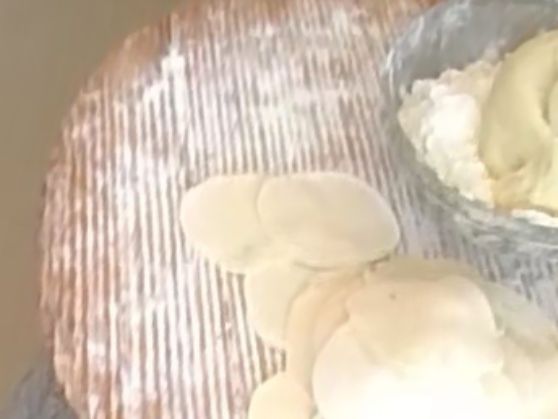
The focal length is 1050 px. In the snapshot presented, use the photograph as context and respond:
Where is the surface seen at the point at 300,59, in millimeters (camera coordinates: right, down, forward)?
(14, -93, 655)

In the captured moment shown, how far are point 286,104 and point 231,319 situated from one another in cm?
15.9

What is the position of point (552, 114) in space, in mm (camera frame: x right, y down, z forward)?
(133, -46, 505)

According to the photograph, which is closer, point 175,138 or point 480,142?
point 480,142

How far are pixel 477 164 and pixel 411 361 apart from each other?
0.11 meters

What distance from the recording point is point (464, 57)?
0.60 m

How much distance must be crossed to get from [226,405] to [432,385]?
10.0 cm

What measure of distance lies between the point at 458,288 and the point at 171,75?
22.7cm

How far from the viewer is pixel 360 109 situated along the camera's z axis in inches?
25.10

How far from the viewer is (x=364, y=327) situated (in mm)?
498

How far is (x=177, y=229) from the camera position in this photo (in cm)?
56.7

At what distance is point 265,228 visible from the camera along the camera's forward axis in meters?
0.56

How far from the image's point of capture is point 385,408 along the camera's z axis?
479mm

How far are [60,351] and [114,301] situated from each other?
3.9 centimetres

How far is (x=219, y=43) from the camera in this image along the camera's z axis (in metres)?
0.65

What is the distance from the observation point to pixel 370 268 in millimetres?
543

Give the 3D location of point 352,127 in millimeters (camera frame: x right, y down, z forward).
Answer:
(45, -49, 632)

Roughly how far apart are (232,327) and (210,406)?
1.70 inches

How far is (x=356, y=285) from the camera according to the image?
0.54m
